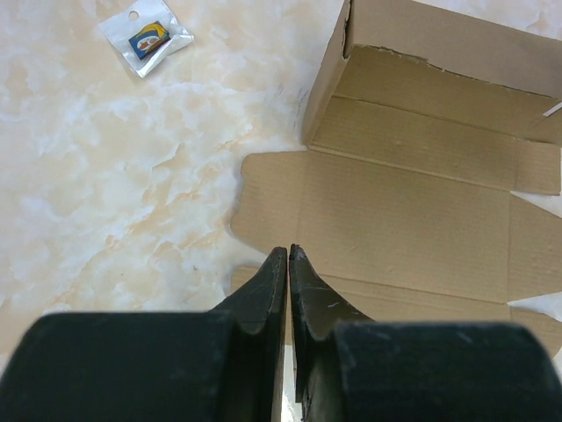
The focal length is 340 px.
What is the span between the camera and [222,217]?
24.3 cm

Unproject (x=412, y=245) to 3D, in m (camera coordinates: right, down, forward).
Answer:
(0.096, 0.026, 0.258)

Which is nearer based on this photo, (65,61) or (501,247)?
(65,61)

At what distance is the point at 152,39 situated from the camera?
24.3 centimetres

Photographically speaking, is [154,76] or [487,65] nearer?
[487,65]

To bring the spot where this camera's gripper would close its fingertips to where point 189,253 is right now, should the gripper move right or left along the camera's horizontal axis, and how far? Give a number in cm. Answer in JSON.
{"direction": "left", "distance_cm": 6.7}

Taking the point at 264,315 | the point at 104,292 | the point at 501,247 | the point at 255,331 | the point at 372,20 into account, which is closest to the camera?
the point at 255,331

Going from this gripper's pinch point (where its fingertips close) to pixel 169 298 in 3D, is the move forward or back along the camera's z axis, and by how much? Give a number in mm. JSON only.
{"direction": "forward", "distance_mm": 80}

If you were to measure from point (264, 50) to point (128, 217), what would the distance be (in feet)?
0.539

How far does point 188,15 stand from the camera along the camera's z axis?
267 mm

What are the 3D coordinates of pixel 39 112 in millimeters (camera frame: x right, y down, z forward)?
(-172, -70, 238)

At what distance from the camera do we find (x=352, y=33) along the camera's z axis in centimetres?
17.0

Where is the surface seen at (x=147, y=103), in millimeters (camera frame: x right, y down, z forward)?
(-101, -79, 250)

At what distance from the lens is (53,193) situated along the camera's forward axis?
0.230 metres

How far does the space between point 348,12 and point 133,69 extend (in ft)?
0.534

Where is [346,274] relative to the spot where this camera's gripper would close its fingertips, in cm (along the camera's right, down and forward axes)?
(4.3, 2.6, 9.8)

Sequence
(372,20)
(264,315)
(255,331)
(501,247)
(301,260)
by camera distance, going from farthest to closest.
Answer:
(501,247) → (372,20) → (301,260) → (264,315) → (255,331)

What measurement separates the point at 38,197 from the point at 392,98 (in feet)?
0.863

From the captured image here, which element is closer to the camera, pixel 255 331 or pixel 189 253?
pixel 255 331

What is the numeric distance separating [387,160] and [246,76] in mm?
128

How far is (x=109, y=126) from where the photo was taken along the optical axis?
0.243m

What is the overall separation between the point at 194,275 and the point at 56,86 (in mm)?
168

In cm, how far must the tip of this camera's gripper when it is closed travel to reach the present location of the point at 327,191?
11.7

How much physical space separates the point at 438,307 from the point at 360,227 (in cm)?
8.3

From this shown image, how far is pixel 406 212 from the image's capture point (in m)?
0.263

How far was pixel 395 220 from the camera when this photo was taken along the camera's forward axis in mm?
260

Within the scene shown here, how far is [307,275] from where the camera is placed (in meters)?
0.108
